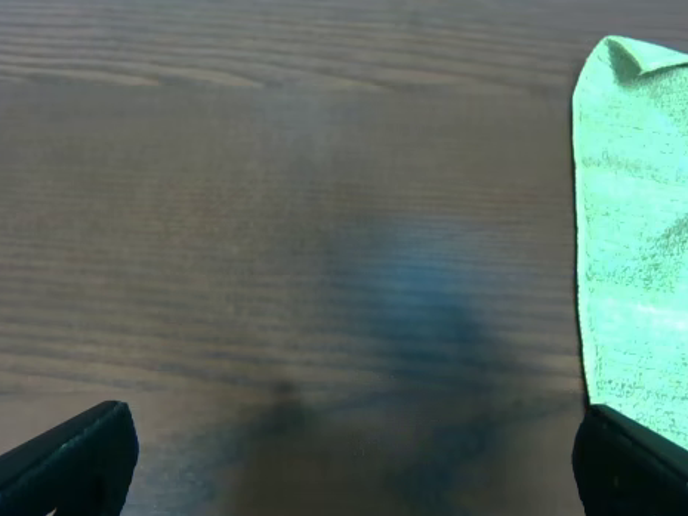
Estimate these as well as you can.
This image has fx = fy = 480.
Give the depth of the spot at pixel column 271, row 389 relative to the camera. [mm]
190
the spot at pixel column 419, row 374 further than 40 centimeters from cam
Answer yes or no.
no
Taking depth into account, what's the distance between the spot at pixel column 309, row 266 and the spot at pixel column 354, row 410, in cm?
6.7
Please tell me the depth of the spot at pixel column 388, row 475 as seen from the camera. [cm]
17.5
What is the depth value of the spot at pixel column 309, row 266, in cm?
22.0
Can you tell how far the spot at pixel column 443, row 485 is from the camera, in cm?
17.3
